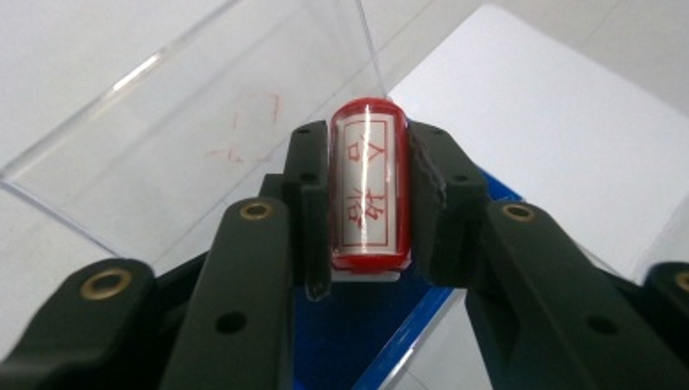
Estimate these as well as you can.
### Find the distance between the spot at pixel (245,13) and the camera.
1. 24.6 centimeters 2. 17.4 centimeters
1

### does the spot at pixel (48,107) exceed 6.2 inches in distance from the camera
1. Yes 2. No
1

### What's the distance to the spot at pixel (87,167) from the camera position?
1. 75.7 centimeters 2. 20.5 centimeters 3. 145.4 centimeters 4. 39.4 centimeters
2

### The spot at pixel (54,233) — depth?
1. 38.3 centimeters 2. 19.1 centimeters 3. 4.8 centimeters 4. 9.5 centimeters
2

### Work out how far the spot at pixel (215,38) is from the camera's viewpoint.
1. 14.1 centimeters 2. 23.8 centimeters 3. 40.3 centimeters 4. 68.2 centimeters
2

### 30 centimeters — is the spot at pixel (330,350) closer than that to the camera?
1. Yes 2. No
1

